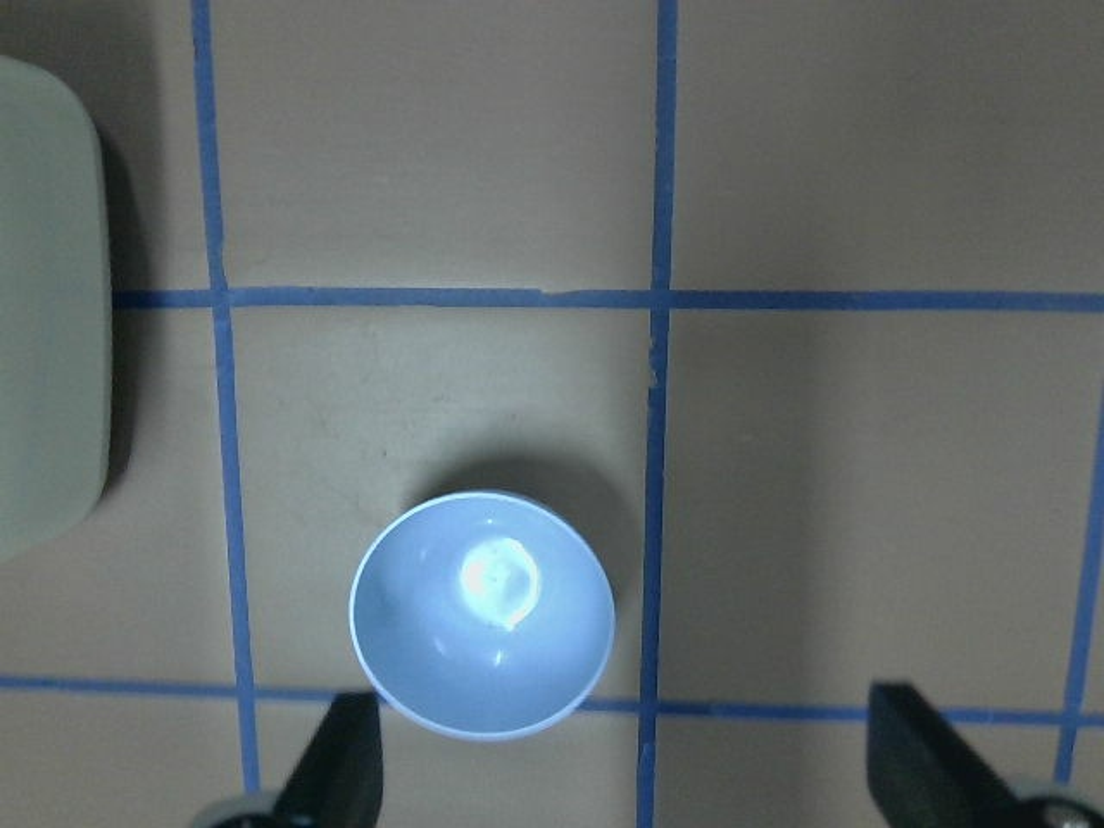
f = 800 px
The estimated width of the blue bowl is 13.1 cm.
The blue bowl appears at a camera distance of 44.6 cm.
